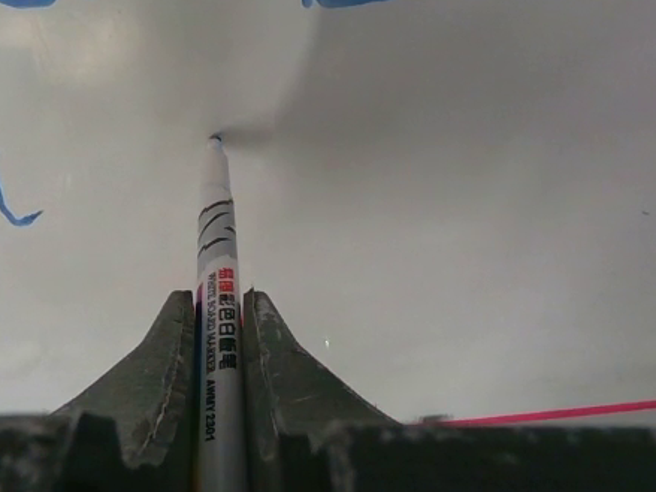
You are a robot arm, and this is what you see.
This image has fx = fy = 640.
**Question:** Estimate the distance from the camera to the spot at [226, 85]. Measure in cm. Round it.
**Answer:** 19 cm

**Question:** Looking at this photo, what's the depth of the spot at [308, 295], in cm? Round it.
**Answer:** 25 cm

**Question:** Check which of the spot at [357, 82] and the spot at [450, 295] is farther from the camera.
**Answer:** The spot at [450, 295]

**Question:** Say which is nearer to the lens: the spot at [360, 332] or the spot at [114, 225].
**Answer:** The spot at [114, 225]

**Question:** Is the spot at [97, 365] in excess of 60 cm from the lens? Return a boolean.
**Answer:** False

